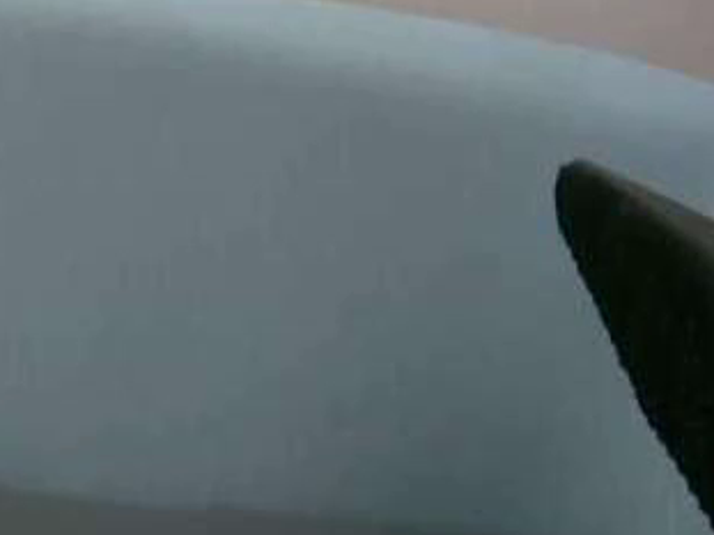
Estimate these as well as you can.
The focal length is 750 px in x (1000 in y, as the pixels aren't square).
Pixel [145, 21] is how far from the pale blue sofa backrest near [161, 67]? 1.7 cm
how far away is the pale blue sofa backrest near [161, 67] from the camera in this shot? 31.4 cm
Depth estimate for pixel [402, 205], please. 35.5 cm
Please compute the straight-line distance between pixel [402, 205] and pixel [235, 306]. 8.6 cm
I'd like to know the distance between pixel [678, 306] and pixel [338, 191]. 24.6 cm
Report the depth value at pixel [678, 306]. 10.7 cm
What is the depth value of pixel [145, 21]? 31.2 cm
